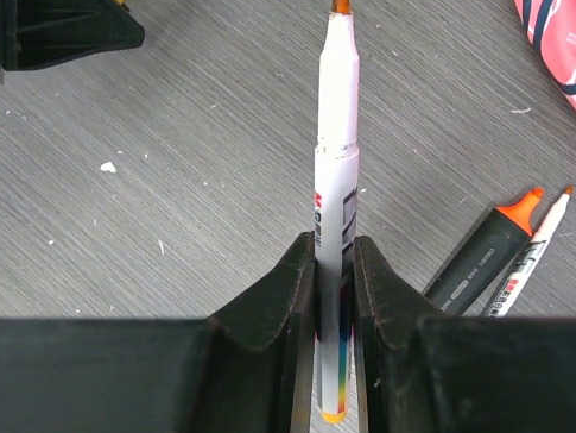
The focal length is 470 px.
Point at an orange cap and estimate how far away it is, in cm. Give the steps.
Location: (518, 212)
Opposite edges: (513, 221), (539, 188)
Size in the image = √((539 − 513)² + (221 − 188)²) = 42 px
Actual size ≈ 2.7 cm
Depth = focal length × actual size ÷ size in the image = 470 × 2.7 ÷ 42 = 30.2 cm
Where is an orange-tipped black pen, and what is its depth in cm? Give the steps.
Location: (499, 239)
Opposite edges: (473, 233), (507, 265)
Size in the image = √((507 − 473)² + (265 − 233)²) = 47 px
Actual size ≈ 2.7 cm
Depth = focal length × actual size ÷ size in the image = 470 × 2.7 ÷ 47 = 27.0 cm
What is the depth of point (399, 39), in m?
0.303
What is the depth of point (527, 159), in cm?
29.3
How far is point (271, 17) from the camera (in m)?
0.309
